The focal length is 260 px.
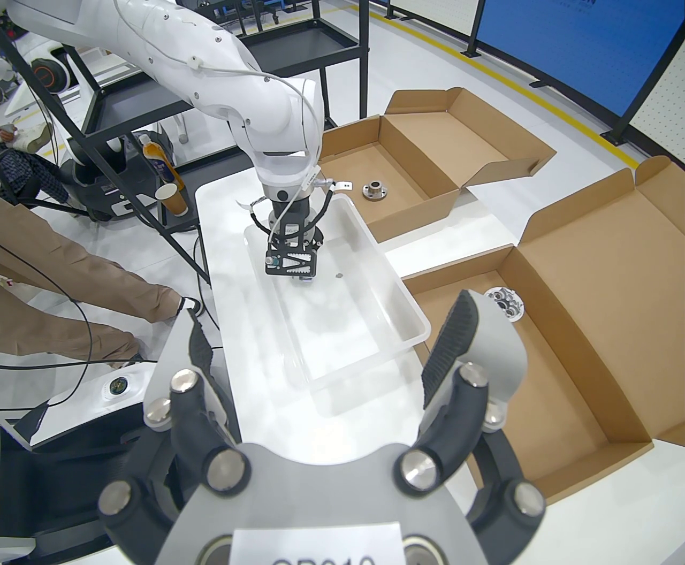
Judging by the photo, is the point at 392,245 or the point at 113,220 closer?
the point at 392,245

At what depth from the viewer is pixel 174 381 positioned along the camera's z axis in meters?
0.079

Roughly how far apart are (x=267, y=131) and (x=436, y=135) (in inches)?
19.38

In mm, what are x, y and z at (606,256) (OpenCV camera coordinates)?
(430, -38, 376)

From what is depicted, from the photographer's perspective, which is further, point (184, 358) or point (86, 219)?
point (86, 219)

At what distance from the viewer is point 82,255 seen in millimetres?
766

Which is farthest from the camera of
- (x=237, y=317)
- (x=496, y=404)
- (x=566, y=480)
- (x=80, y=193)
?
(x=80, y=193)

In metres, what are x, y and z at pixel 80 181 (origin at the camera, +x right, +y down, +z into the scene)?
(-1.193, -0.465, 1.140)

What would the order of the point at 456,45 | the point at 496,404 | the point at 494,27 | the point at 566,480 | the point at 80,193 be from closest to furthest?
1. the point at 496,404
2. the point at 566,480
3. the point at 80,193
4. the point at 494,27
5. the point at 456,45

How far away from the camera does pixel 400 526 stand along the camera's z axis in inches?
1.90

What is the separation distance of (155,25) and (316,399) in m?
0.488

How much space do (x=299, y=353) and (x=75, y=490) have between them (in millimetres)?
630

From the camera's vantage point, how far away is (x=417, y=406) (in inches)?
14.63

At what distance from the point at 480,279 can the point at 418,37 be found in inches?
116.07

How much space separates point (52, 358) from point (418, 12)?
3.647m

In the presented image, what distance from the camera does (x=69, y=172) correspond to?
1142mm

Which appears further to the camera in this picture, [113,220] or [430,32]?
[430,32]

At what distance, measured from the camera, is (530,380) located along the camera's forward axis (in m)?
0.370

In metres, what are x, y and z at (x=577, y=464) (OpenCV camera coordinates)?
(0.315, 0.238, 0.302)

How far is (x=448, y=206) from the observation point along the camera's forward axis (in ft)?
1.668

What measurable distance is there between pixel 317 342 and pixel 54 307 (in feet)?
5.164

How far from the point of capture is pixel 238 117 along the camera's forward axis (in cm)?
28.5

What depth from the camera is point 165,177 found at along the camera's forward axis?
3.016 ft
